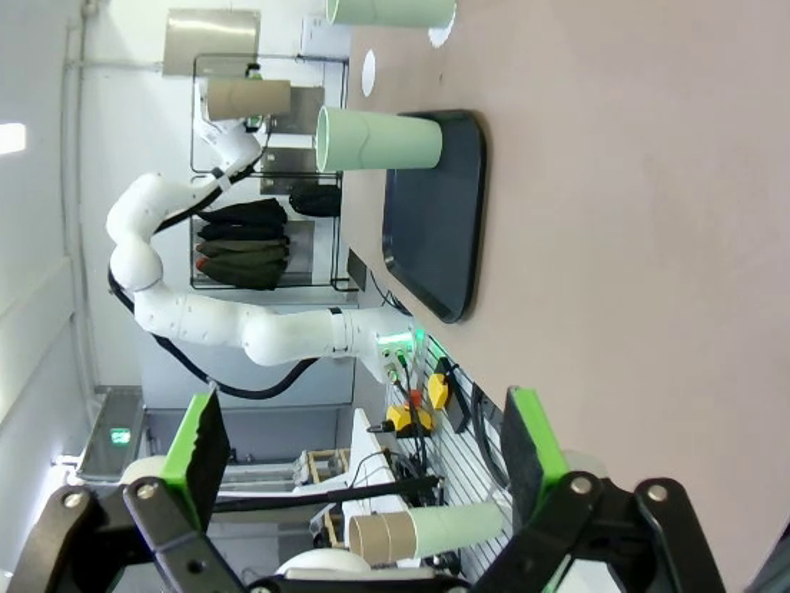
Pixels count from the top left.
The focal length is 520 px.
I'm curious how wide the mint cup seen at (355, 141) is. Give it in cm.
I'd say 7.1 cm.
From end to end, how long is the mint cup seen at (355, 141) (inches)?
I'd put the mint cup seen at (355, 141) at 6.7 in.
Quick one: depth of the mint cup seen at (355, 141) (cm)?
63.4 cm or so.
